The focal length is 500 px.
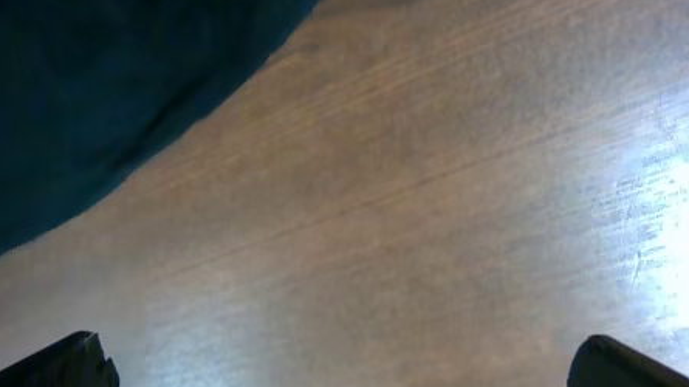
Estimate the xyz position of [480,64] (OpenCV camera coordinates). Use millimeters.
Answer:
(56, -53, 210)

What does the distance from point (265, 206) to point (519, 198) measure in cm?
12.0

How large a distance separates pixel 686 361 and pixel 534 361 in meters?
0.072

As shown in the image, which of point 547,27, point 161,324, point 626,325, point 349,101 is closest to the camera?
point 547,27

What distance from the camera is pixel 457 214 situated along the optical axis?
0.772 ft

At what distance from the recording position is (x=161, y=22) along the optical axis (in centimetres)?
21.9

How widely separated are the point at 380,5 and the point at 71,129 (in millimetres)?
158

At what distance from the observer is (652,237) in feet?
0.740

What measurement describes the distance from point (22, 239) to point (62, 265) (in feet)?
0.085

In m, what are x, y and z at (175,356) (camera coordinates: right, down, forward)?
(-0.102, 0.098, 0.296)

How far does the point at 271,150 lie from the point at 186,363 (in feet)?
0.489

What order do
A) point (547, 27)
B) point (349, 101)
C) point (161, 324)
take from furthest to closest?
point (161, 324) > point (349, 101) > point (547, 27)

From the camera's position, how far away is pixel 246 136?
0.777 feet

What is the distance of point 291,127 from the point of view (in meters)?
0.232

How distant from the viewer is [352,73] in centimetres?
21.9

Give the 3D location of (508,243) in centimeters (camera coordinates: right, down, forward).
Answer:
(7.7, 2.4, 23.7)

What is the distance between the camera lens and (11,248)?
0.283 metres

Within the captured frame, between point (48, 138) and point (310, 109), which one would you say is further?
point (48, 138)

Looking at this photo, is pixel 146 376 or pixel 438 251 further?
pixel 146 376

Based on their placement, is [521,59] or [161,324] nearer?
[521,59]

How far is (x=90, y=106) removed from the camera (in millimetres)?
238

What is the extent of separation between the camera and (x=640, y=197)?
22.0 centimetres

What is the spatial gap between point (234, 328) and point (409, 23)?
0.186 meters
